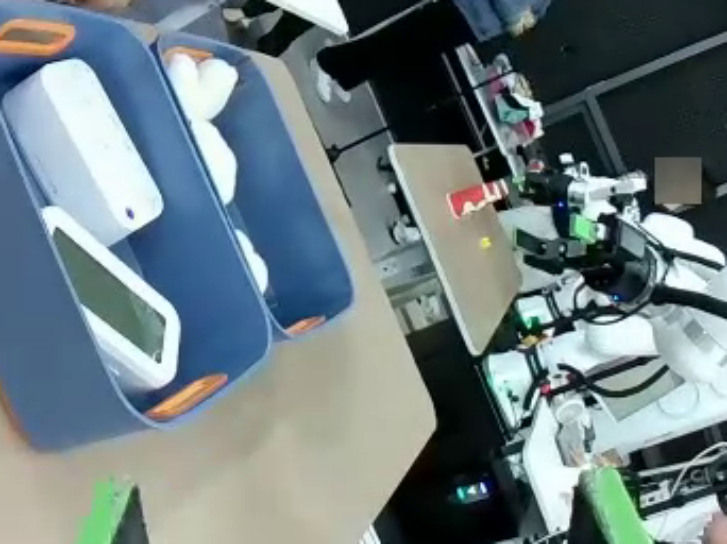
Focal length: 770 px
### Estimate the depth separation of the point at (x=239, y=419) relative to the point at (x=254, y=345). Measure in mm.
95 millimetres

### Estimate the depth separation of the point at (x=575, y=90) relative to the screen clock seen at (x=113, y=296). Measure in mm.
3662 millimetres

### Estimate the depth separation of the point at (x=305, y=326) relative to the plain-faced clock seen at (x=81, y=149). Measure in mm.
183 millimetres

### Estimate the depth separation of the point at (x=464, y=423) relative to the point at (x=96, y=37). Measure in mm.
1513 millimetres

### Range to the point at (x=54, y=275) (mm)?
394 millimetres

